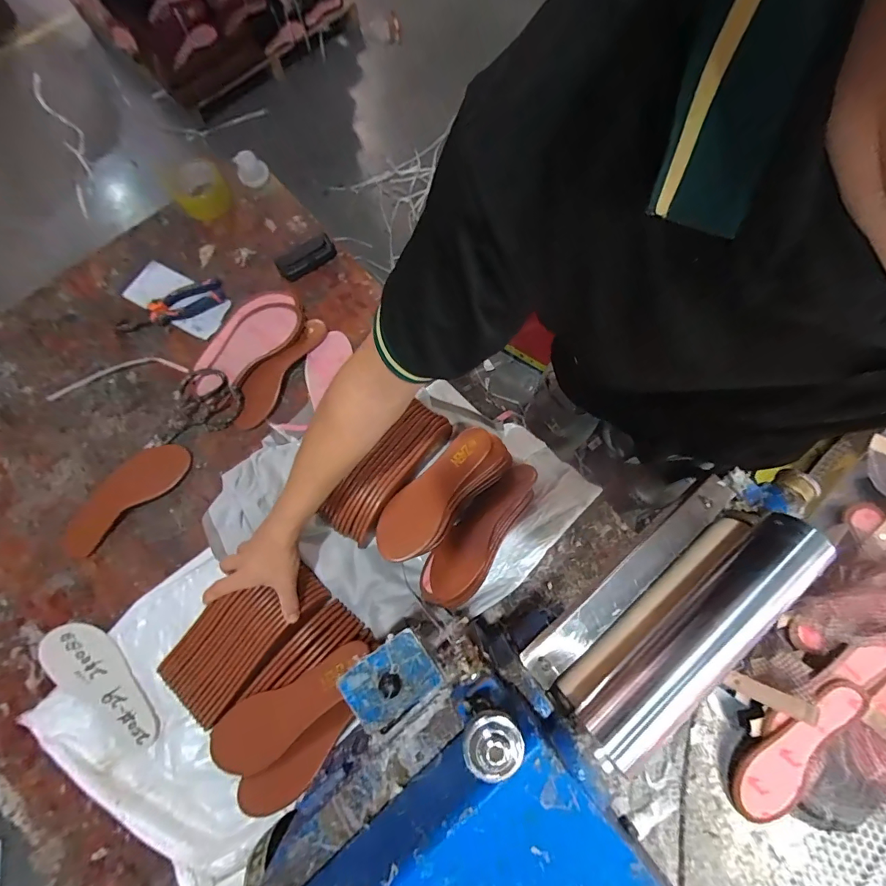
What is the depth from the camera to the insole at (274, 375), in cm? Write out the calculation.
Edges: (312, 319), (235, 427)
Physical size across the view ≈ 22.8 cm
Size in pixels = √((312 - 235)² + (427 - 319)²) = 133 px
Focal length ≈ 420 px
Depth = focal length × physical size / size in pixels = 420 × 22.8 / 133 = 72.0 cm
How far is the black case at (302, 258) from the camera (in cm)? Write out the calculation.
Edges: (278, 272), (333, 243)
Physical size across the view ≈ 11.5 cm
Size in pixels = √((333 - 278)² + (272 - 243)²) = 62 px
Depth = focal length × physical size / size in pixels = 420 × 11.5 / 62 = 77.9 cm
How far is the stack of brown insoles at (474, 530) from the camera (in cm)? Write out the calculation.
Edges: (519, 463), (434, 604)
Physical size across the view ≈ 24.5 cm
Size in pixels = √((519 - 434)² + (604 - 463)²) = 165 px
Depth = focal length × physical size / size in pixels = 420 × 24.5 / 165 = 62.4 cm
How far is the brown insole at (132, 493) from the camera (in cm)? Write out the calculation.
Edges: (65, 545), (185, 448)
Physical size across the view ≈ 25.1 cm
Size in pixels = √((185 - 65)² + (545 - 448)²) = 154 px
Depth = focal length × physical size / size in pixels = 420 × 25.1 / 154 = 68.5 cm
